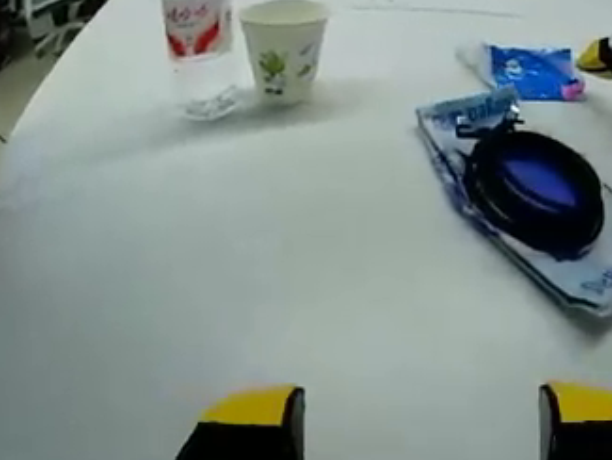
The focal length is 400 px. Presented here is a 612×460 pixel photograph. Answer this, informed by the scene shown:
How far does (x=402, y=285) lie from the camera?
0.224 metres

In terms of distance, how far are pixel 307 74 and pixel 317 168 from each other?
0.299ft

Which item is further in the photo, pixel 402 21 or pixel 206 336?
pixel 402 21

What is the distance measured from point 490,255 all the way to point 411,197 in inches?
2.69

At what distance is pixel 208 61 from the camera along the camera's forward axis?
0.291 metres

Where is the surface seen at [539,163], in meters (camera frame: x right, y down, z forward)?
(0.166, -0.049, 0.250)

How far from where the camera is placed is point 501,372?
184mm

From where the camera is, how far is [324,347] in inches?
8.03

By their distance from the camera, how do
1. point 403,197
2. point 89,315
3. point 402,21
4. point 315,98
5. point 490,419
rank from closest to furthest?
point 490,419, point 89,315, point 403,197, point 315,98, point 402,21

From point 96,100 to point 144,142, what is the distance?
0.401 ft

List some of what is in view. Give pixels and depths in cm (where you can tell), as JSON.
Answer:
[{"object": "water bottle", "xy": [196, 19]}, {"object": "clear bag", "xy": [605, 278]}, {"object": "small blue packet", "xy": [531, 70], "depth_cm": 36.6}, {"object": "round white table", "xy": [183, 274], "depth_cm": 23.8}, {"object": "paper cup", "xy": [283, 49], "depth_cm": 29.3}]

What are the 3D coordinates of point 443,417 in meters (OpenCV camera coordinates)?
(0.062, 0.094, 0.174)

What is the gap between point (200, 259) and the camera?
24.5cm

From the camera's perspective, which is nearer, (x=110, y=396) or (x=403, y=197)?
(x=110, y=396)

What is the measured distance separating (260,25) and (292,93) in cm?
6.9

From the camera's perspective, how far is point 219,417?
0.311ft

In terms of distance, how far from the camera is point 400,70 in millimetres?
381

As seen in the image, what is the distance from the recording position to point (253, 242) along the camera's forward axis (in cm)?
25.0
